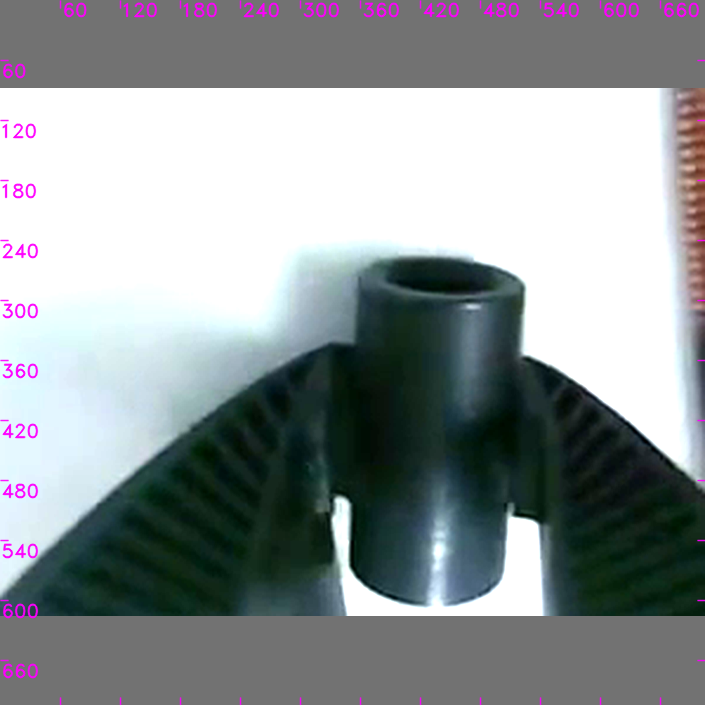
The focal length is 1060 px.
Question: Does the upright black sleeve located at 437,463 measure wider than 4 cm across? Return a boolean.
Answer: false

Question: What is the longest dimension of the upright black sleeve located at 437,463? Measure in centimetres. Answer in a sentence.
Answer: I'd say 3.9 cm.

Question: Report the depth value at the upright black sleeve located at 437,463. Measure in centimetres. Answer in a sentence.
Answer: That's 11.4 cm.

